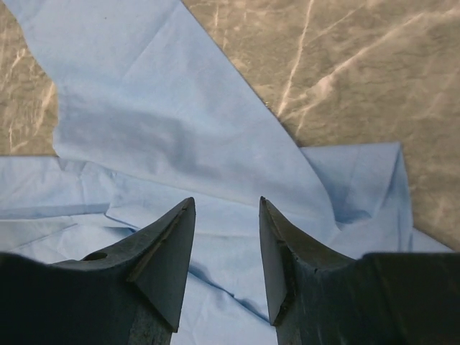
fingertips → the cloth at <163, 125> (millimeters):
144
